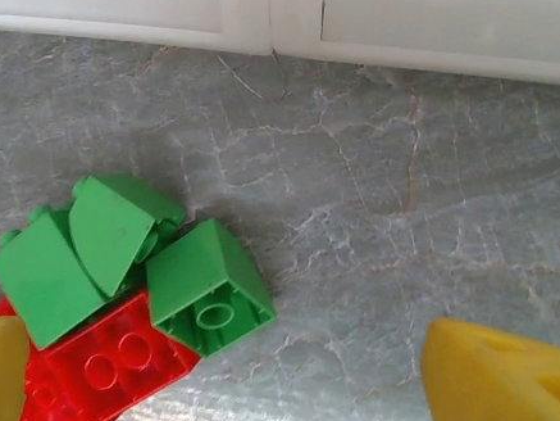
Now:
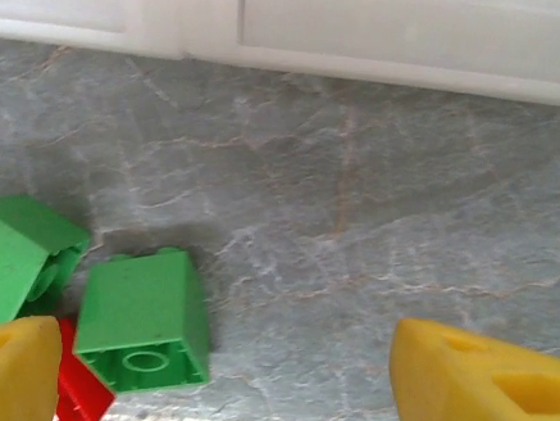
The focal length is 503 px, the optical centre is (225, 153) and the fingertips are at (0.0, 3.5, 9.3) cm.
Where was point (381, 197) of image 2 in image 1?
[449, 179]
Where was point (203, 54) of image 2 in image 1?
[287, 50]
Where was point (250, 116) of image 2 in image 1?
[327, 106]
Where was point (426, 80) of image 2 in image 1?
[493, 70]
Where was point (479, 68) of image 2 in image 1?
[542, 57]
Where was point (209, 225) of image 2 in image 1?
[290, 203]
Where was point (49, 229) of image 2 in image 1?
[152, 202]
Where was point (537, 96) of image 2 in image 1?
out of view
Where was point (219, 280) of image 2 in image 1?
[298, 252]
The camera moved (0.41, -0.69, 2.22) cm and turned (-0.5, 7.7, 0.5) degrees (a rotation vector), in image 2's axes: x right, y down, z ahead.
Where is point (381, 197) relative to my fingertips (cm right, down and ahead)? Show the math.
Match in image 1: (449, 179)
Lens distortion: small
Without the rotation = (449, 179) rotated by (0.5, -7.7, -0.5) degrees = (372, 172)
Shift in y = 172 - 197 = -25 px
Pixels from centre = 172 - 153 = 19 px
Depth = (focal length * move down - pixels from centre * move ahead) / shift = (503 * (-0.69) - 19 * 2.22) / (-25) = (-347.07 - 42.18) / (-25) = -389.25 / (-25) = 15.6 cm
Right of the camera = (x - centre x) * depth / focal length = (381 - 225) * 15.6 / 503 = 4.8 cm
Down from the camera = (y - centre y) * depth / focal length = (197 - 153) * 15.6 / 503 = 1.4 cm
From the fingertips = (right, down, depth) - fingertips = (4.8, 1.4, 15.6) - (0.0, 3.5, 9.3) = (4.8, -2.1, 6.3) cm
Between the fingers? no
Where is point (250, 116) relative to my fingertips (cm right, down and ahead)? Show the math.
Match in image 1: (327, 106)
Lens distortion: small
Without the rotation = (327, 106) rotated by (0.5, -7.7, -0.5) degrees = (258, 102)
Shift in y = 102 - 116 = -14 px
Pixels from centre = 102 - 153 = -51 px
Depth = (focal length * move down - pixels from centre * move ahead) / shift = (503 * (-0.69) - (-51) * 2.22) / (-14) = (-347.07 - (-113.22)) / (-14) = -233.85 / (-14) = 16.7 cm
Right of the camera = (x - centre x) * depth / focal length = (250 - 225) * 16.7 / 503 = 0.8 cm
Down from the camera = (y - centre y) * depth / focal length = (116 - 153) * 16.7 / 503 = -1.2 cm
From the fingertips = (right, down, depth) - fingertips = (0.8, -1.2, 16.7) - (0.0, 3.5, 9.3) = (0.8, -4.7, 7.4) cm
Between the fingers? no
